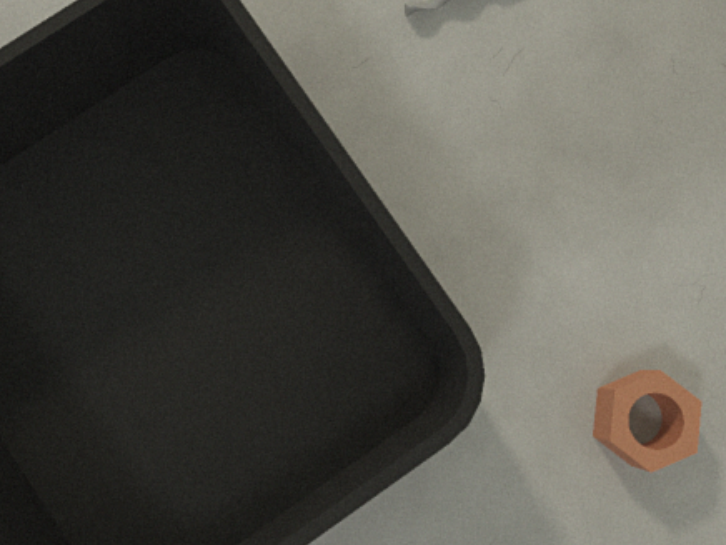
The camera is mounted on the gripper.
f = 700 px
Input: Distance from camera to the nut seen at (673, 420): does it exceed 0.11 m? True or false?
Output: True.
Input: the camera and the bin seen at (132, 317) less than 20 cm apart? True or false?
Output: False.
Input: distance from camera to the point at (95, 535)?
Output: Approx. 25.3 cm.
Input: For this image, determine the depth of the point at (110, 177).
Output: Approx. 27.1 cm.
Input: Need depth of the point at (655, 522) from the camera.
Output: Approx. 26.7 cm.
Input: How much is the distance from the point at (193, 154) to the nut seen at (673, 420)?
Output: Approx. 20.8 cm.
